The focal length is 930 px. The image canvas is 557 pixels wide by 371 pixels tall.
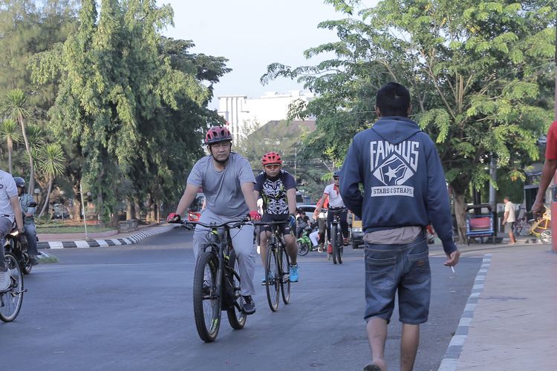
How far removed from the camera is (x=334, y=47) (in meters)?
30.4

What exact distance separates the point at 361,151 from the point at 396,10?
24.9m

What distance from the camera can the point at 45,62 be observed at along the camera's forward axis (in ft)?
137

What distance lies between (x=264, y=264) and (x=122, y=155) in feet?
103

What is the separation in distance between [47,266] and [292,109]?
46.6 feet

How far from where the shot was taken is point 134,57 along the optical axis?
4256cm

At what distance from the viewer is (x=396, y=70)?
30219 mm

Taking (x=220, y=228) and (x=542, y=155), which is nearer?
(x=220, y=228)

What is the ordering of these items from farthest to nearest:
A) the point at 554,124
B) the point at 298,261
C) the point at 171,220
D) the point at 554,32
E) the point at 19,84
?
the point at 19,84 > the point at 554,32 > the point at 298,261 > the point at 171,220 > the point at 554,124

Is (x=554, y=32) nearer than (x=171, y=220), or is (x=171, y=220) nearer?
(x=171, y=220)

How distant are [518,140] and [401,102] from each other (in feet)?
82.6

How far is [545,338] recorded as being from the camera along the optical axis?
23.4 feet

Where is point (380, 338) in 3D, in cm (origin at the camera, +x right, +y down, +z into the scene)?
(57, 85, 518)

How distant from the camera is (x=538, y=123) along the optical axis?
2833cm

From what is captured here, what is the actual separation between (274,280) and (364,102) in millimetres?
20158

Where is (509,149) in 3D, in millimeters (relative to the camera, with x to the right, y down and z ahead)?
(7547, -1175, 30312)

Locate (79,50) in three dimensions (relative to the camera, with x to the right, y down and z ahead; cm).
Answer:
(-864, -589, 4041)

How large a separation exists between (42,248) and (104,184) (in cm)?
1286

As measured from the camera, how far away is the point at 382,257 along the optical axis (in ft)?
17.1

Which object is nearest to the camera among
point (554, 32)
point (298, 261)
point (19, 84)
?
point (298, 261)

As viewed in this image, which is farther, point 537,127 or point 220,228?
point 537,127

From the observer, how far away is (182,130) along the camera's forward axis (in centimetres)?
5200

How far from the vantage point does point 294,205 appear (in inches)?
443
